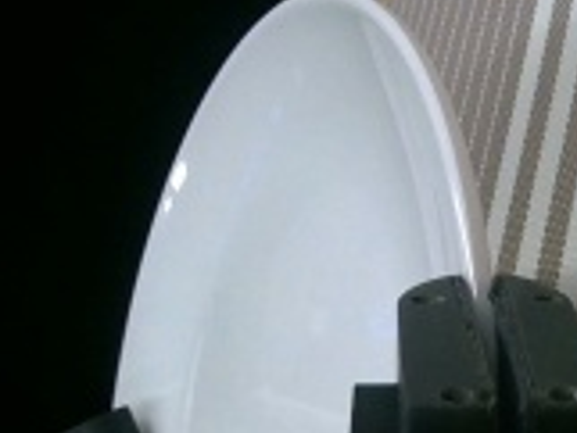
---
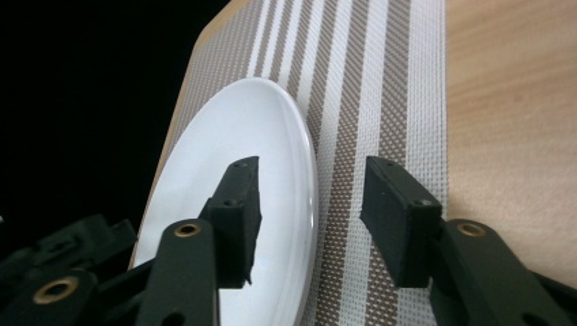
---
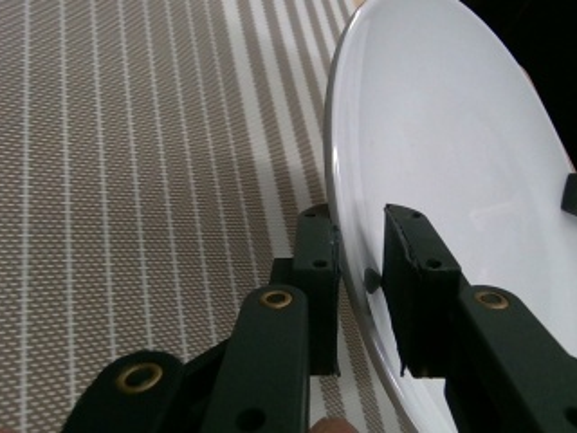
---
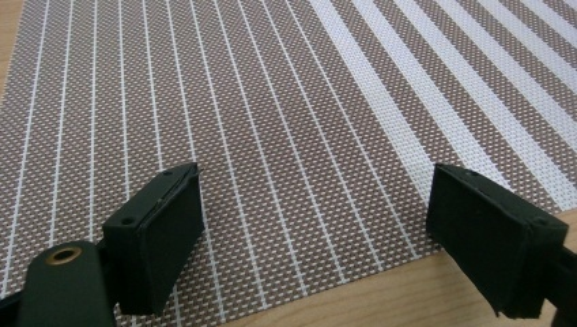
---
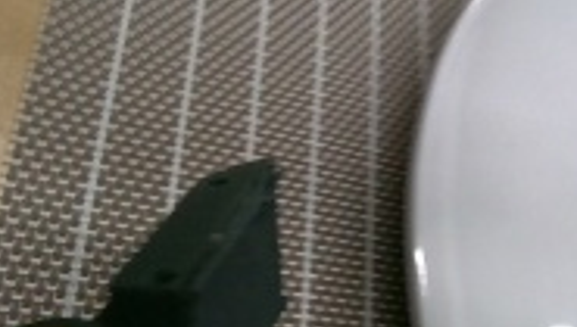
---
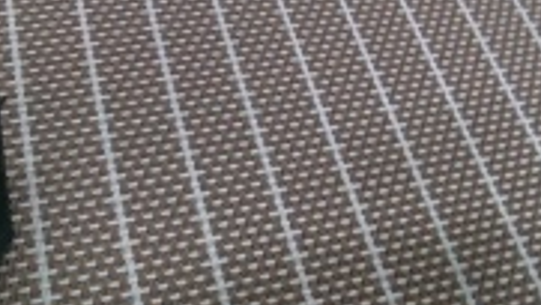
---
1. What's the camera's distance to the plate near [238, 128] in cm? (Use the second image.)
20.4 cm
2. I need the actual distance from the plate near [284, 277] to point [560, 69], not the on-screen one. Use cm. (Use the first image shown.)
13.6 cm
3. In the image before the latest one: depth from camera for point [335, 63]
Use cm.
14.5 cm
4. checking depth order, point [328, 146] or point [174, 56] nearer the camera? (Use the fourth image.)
Point [328, 146]
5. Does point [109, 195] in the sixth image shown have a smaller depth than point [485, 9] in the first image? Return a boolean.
True
